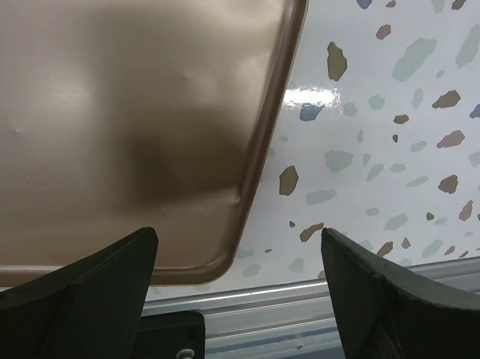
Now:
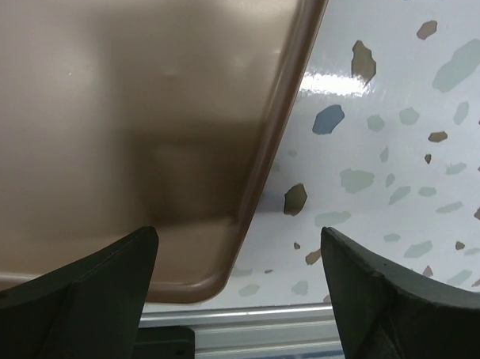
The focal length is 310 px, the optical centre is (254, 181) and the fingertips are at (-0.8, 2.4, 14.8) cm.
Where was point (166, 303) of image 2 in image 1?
[177, 285]
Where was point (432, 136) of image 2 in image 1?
[397, 118]
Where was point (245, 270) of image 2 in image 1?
[247, 251]
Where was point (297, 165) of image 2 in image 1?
[288, 149]
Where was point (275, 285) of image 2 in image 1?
[274, 264]
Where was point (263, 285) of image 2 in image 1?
[264, 265]
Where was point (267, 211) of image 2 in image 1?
[265, 193]
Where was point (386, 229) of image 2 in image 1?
[367, 204]
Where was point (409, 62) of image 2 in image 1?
[372, 58]
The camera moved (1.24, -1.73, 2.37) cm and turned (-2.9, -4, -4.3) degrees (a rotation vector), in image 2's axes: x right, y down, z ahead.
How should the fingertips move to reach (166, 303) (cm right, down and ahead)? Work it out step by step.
Match in image 1: (177, 285)
Lens distortion: small
Without the rotation = (177, 285) rotated by (2.9, 4, 4.3) degrees = (194, 261)
Disparity in y = 261 − 303 = -42 px
Pixels from centre = 261 − 181 = 80 px
Depth = (focal length × move down − pixels from centre × move ahead) ÷ disparity = (310 × (-1.73) − 80 × 2.37) ÷ (-42) = (-536.3 − 189.6) ÷ (-42) = -725.9 ÷ (-42) = 17.3 cm
Right of the camera = (x − centre x) × depth ÷ focal length = (166 − 254) × 17.3 ÷ 310 = -4.9 cm
Down from the camera = (y − centre y) × depth ÷ focal length = (303 − 181) × 17.3 ÷ 310 = 6.8 cm
From the fingertips = (right, down, depth) − fingertips = (-4.9, 6.8, 17.3) − (-0.8, 2.4, 14.8) = (-4.1, 4.4, 2.5) cm
Between the fingers? no
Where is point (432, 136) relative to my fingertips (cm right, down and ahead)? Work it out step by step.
Match in image 1: (397, 118)
Lens distortion: small
Without the rotation = (397, 118) rotated by (2.9, 4, 4.3) degrees = (431, 111)
Disparity in y = 111 − 136 = -25 px
Pixels from centre = 111 − 181 = -70 px
Depth = (focal length × move down − pixels from centre × move ahead) ÷ disparity = (310 × (-1.73) − (-70) × 2.37) ÷ (-25) = (-536.3 − (-165.9)) ÷ (-25) = -370.4 ÷ (-25) = 14.8 cm
Right of the camera = (x − centre x) × depth ÷ focal length = (432 − 254) × 14.8 ÷ 310 = 8.5 cm
Down from the camera = (y − centre y) × depth ÷ focal length = (136 − 181) × 14.8 ÷ 310 = -2.1 cm
From the fingertips = (right, down, depth) − fingertips = (8.5, -2.1, 14.8) − (-0.8, 2.4, 14.8) = (9.3, -4.5, 0.0) cm
Between the fingers? no
